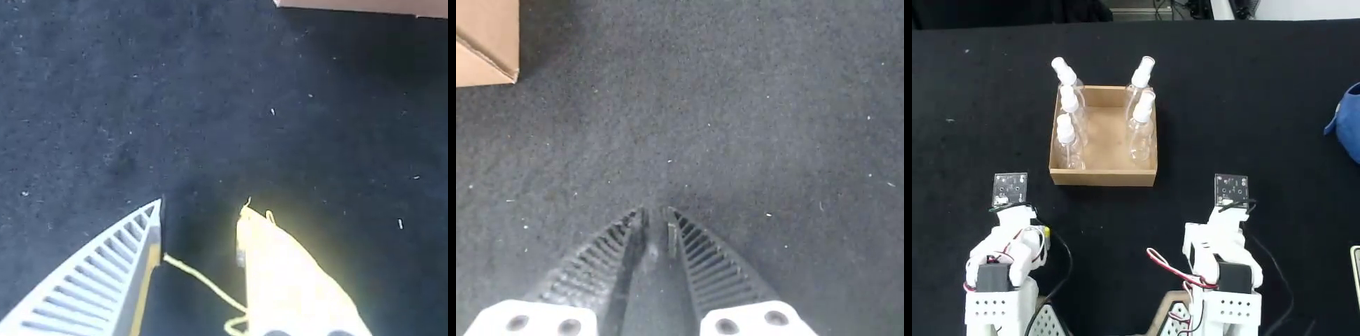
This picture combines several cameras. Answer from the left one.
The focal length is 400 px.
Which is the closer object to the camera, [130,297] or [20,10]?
[130,297]

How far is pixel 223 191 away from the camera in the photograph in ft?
0.451

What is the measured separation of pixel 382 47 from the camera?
0.469ft

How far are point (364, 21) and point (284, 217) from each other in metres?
0.075

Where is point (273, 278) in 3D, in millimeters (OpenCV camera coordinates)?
(12, 26, 96)

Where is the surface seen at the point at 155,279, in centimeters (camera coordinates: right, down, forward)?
(-2.3, 3.7, 13.4)

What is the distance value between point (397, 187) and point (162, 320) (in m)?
0.091

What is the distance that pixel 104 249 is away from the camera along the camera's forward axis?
0.330 feet

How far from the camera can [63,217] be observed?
0.437ft

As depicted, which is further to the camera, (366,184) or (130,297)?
(366,184)

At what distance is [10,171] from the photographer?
0.133 meters

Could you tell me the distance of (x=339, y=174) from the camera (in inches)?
5.52

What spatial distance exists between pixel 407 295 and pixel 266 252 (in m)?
0.064

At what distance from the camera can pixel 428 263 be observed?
14.0cm

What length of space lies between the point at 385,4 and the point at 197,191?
89mm

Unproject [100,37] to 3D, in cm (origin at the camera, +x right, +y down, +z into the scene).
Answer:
(-4.3, -4.5, 13.7)

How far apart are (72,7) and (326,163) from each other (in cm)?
10.3

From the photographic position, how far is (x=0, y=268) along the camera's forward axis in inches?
5.17

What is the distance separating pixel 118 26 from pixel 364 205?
0.105 meters

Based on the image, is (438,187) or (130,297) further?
(438,187)

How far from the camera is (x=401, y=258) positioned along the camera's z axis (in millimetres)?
140
